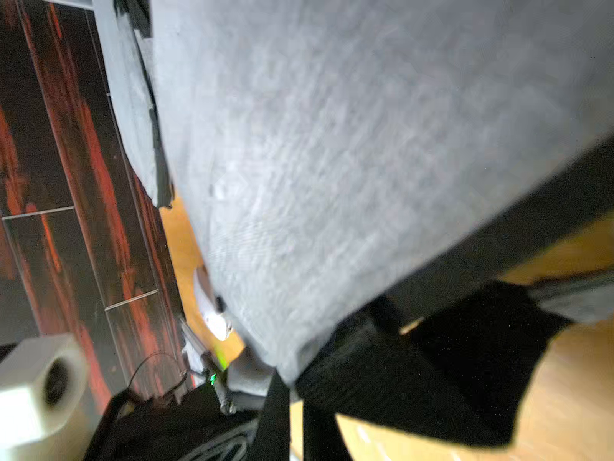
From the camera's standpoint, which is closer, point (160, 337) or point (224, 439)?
point (224, 439)

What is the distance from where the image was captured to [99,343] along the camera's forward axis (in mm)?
587

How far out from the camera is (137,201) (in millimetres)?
625

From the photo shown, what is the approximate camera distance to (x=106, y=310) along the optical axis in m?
0.593

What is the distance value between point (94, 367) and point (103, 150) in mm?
487

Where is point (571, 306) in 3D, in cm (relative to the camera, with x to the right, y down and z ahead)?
(7.4, 2.0, 7.9)

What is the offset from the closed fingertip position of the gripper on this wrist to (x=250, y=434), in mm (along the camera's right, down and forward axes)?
(-26, 60, 53)

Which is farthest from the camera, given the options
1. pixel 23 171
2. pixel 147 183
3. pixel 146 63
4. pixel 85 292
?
pixel 85 292

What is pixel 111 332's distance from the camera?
0.601 metres

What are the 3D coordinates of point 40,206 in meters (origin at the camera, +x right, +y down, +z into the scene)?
(-0.571, -0.047, 0.506)

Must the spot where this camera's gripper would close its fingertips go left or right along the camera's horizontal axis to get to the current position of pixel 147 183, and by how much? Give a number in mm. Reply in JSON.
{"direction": "left", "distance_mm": 264}

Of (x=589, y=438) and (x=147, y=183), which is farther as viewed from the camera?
(x=147, y=183)

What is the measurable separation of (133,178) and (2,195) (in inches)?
9.23

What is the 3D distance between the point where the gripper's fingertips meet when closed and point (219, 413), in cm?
7.9

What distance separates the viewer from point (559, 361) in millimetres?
86

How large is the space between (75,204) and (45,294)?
19.1 centimetres

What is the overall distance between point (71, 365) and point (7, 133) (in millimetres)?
639

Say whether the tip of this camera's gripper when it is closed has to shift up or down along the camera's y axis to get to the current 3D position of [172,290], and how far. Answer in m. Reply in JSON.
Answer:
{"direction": "down", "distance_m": 0.105}

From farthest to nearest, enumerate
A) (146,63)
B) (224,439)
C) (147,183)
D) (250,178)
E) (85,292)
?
(85,292) → (147,183) → (146,63) → (224,439) → (250,178)

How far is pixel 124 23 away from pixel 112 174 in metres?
0.383

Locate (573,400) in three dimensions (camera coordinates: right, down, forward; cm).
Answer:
(8.1, 4.9, 8.6)

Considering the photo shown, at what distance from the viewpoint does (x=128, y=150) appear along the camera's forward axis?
0.471 metres

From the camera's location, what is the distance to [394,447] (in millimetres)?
150

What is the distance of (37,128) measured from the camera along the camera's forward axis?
1.636 feet

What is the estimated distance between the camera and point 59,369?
0.398 ft

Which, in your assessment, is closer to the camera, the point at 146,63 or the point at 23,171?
the point at 146,63

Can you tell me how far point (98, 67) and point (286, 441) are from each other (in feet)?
2.623
